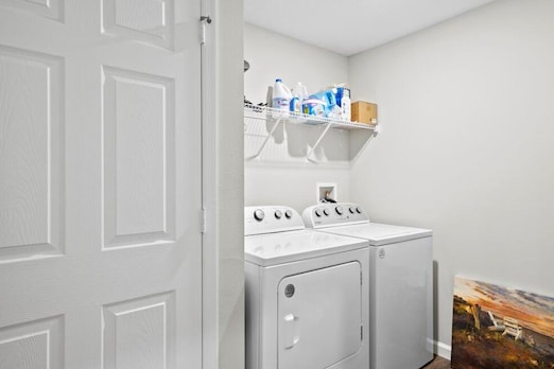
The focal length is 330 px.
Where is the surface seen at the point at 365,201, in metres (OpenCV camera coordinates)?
(0.79, 0.16, 3.02)

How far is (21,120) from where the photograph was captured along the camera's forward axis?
3.21 feet

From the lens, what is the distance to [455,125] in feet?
8.03

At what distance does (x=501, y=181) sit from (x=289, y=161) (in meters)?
1.45

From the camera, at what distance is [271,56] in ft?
8.53

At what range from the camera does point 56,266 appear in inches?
40.2

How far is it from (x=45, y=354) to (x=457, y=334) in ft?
8.05

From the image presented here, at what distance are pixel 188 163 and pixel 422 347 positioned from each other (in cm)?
213

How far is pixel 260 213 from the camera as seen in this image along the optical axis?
2.21 meters

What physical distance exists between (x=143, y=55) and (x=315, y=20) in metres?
1.65

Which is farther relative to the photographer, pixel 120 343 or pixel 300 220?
pixel 300 220

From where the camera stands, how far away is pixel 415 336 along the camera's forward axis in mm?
2288

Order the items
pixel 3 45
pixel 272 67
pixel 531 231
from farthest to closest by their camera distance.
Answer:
1. pixel 272 67
2. pixel 531 231
3. pixel 3 45

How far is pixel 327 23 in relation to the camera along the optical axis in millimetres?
2519

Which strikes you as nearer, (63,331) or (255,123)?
(63,331)

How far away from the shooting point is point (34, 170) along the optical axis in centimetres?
100

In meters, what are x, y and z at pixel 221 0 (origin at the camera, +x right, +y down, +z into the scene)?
(-0.23, -0.77, 1.40)

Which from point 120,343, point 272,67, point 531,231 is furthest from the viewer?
point 272,67

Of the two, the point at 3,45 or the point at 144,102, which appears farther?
the point at 144,102

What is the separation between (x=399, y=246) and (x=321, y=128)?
120cm

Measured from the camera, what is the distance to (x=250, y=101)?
96.8 inches

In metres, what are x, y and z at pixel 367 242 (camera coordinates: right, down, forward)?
(0.54, 0.34, 2.00)

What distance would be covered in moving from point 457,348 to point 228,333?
1801 millimetres
